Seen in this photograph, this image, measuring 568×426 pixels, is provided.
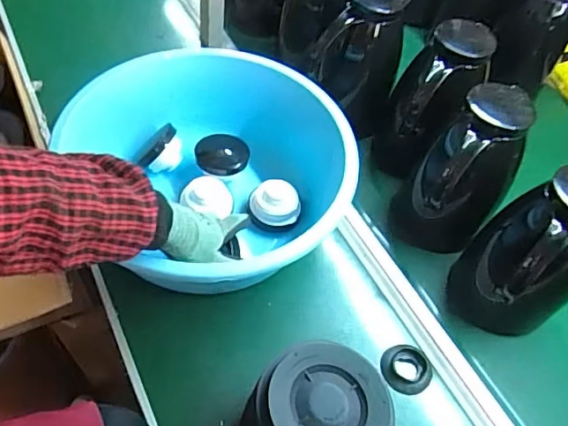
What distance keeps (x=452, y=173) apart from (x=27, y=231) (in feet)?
1.507

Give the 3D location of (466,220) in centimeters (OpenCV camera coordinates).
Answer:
(24.4, 1.0, 70.4)

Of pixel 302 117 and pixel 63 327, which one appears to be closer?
pixel 302 117

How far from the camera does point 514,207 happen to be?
2.003 ft

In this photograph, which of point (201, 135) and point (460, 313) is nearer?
point (460, 313)

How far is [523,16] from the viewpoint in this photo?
0.868 m

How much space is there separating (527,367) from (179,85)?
0.617 metres

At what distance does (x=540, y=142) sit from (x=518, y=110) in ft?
1.260

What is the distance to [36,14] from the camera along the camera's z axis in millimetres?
1150

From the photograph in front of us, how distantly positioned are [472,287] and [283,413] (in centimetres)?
35.3

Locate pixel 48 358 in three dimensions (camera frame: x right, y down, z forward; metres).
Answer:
(-0.490, 0.304, 1.021)

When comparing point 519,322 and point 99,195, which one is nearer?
point 99,195

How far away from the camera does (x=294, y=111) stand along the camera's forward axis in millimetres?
749

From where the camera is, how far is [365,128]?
2.819ft

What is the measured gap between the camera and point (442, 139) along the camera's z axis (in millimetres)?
674

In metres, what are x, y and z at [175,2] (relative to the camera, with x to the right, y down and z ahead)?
(-0.235, -0.455, 1.107)

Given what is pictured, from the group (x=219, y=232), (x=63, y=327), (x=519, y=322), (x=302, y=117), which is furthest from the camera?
(x=63, y=327)

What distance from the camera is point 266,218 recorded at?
710 millimetres

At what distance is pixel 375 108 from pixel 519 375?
442mm

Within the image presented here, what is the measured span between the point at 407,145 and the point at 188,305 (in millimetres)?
402

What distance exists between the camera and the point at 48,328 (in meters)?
0.997

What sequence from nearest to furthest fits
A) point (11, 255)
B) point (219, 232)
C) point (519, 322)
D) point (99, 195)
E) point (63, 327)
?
point (11, 255)
point (99, 195)
point (219, 232)
point (519, 322)
point (63, 327)

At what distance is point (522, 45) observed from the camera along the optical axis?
90.4 centimetres
